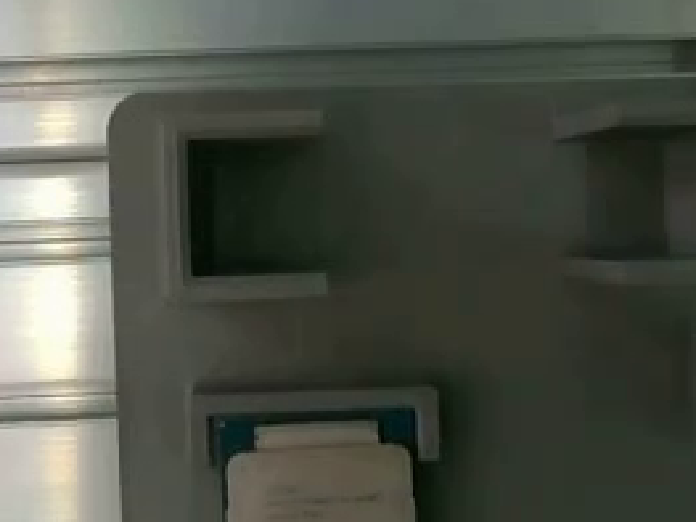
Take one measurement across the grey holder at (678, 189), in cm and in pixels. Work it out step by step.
True span ≈ 3.8 cm
Edge pixels: (661, 104), (670, 284)
Apparent span = sqrt((670 - 661)^2 + (284 - 104)^2) = 180 px
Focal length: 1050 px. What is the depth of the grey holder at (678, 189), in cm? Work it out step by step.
Depth = focal length * true span / apparent span = 1050 * 3.8 / 180 = 22.2 cm
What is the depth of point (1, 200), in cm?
25.6
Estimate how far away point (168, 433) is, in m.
0.252
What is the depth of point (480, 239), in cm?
25.3
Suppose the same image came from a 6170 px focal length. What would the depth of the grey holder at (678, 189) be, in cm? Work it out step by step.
Depth = focal length * true span / apparent span = 6170 * 3.8 / 180 = 130.3 cm
